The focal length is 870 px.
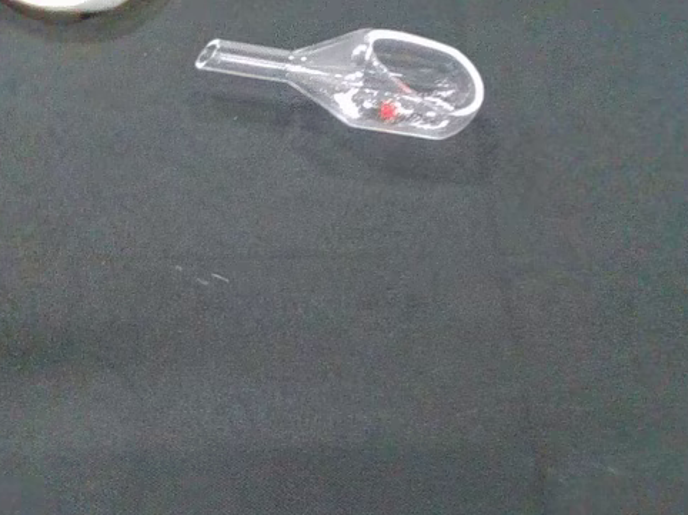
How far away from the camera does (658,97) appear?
0.35 m

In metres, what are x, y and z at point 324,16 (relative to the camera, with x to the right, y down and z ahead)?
(-0.008, -0.100, 0.363)

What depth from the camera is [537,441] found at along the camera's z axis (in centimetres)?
27.1

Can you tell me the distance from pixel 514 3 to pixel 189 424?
23.0cm

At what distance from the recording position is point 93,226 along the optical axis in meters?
0.30

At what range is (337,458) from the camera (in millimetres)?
261

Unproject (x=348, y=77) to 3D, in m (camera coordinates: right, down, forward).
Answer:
(0.002, -0.067, 0.327)

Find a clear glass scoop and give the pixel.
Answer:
(376, 79)

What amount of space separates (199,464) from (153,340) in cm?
4.4

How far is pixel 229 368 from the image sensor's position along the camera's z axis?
27.3 centimetres

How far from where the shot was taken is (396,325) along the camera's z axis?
0.29 m

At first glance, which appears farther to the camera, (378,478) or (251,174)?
(251,174)

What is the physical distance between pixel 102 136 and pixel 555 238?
0.17 m

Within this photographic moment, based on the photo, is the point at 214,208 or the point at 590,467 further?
the point at 214,208

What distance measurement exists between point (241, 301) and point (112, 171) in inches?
2.77

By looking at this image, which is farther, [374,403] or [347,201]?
[347,201]

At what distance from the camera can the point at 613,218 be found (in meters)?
0.32

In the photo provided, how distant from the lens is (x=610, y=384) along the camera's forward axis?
0.933ft
